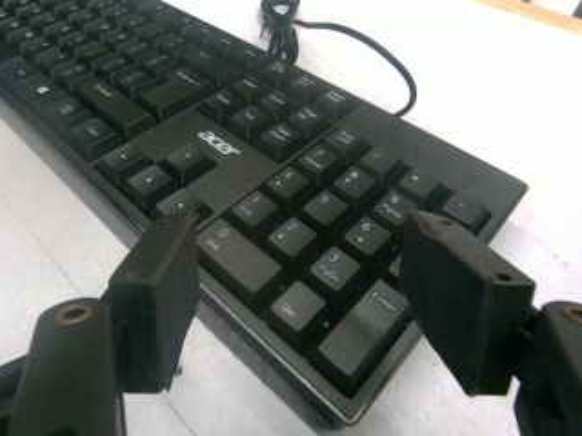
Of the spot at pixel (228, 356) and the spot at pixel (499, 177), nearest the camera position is the spot at pixel (228, 356).
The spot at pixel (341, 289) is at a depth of 13.1 cm.
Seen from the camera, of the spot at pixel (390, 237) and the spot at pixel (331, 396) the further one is the spot at pixel (390, 237).
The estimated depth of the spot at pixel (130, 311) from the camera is 6.8 cm.
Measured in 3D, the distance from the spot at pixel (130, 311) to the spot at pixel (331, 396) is 7.0 cm.
